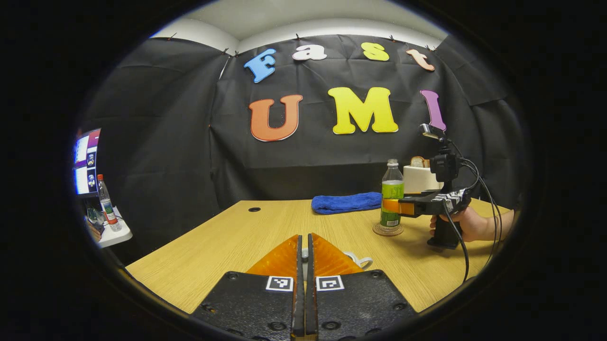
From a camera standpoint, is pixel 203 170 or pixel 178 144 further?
pixel 203 170

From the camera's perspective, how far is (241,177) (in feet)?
2.513

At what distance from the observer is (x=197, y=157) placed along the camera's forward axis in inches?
26.52

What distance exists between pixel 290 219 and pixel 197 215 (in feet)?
1.831

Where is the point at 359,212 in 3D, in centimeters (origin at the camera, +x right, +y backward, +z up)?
(19.6, -48.7, -15.2)

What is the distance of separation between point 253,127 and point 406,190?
2.709ft

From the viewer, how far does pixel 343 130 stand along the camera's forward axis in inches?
25.96

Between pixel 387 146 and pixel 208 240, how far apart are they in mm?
804

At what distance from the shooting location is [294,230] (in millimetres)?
397

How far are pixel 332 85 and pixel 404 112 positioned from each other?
1.362ft

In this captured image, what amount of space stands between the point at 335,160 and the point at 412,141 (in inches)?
17.01

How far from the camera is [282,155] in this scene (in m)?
0.710

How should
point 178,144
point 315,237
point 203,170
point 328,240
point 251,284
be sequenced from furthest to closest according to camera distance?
point 203,170 > point 178,144 > point 328,240 > point 315,237 > point 251,284

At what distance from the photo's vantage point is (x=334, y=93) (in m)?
0.657

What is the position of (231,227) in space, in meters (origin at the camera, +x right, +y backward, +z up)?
(-0.225, -0.410, -0.189)

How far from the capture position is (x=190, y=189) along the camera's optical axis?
626 mm

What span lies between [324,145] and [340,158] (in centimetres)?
10.1

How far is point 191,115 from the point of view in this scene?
609mm

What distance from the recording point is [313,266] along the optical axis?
8.7cm

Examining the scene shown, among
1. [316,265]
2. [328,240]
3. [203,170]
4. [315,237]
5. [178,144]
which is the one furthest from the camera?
[203,170]

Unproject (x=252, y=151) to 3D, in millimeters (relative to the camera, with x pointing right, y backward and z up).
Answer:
(-259, -739, 129)

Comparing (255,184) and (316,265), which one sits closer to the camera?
(316,265)
